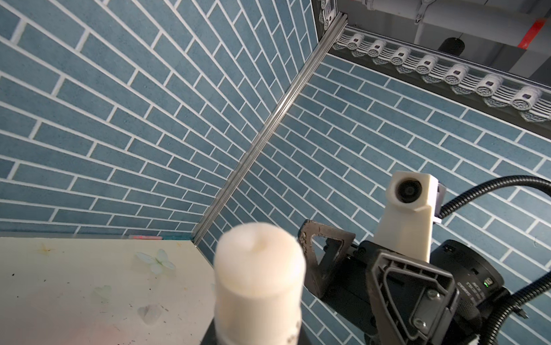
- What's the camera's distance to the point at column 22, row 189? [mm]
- 373 millimeters
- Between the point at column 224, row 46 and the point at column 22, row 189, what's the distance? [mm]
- 505 millimeters
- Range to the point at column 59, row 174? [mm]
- 410 millimeters
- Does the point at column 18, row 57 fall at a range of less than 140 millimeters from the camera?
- no
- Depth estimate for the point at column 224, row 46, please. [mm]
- 567 millimeters
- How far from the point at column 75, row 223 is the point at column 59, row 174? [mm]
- 136 millimeters
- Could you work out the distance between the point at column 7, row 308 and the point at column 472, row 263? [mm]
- 595 millimeters
